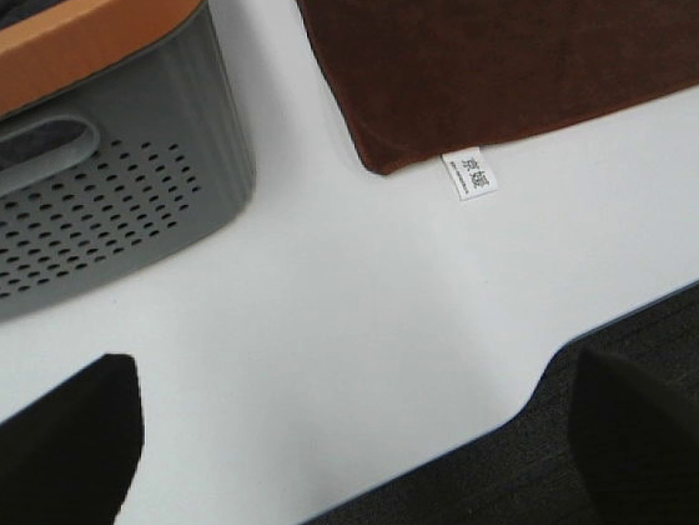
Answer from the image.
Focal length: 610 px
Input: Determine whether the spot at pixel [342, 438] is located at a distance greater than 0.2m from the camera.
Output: yes
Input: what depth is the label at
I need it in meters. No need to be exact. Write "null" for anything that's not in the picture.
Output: 0.39m
